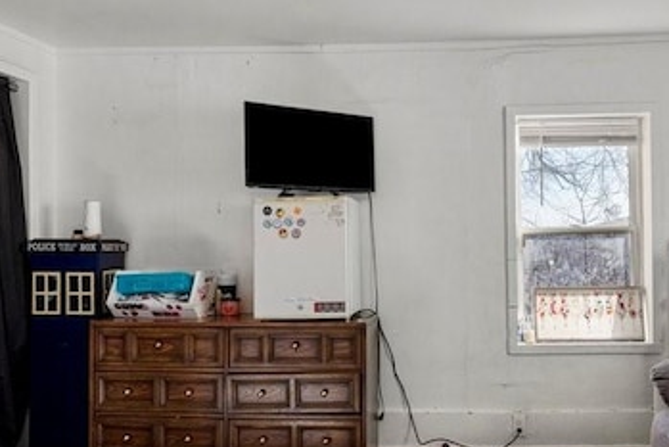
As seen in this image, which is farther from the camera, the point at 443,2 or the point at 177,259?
the point at 177,259

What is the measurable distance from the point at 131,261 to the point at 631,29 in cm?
329

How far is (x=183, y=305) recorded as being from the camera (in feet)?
11.0

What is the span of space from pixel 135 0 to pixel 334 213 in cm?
144

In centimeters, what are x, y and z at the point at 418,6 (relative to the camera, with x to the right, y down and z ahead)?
(45, -111, 305)

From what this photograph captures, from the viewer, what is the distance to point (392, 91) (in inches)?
143

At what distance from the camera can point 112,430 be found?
334cm

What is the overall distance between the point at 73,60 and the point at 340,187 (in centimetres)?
189

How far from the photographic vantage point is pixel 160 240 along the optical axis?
3.86 m

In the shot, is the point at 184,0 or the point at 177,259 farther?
the point at 177,259

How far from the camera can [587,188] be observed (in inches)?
139

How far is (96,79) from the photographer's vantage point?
13.1 ft

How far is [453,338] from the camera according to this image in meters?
3.46

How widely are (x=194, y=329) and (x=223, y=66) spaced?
5.34 feet

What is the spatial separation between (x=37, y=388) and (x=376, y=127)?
2413mm

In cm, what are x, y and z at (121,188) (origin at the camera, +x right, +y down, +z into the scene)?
(-128, -20, 393)

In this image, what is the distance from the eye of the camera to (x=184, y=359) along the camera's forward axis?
3284 mm

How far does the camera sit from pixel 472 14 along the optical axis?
3115 mm

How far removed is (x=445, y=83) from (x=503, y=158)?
1.88 feet

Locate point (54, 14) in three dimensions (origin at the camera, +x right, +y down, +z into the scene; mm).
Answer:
(-1441, -1095, 3466)
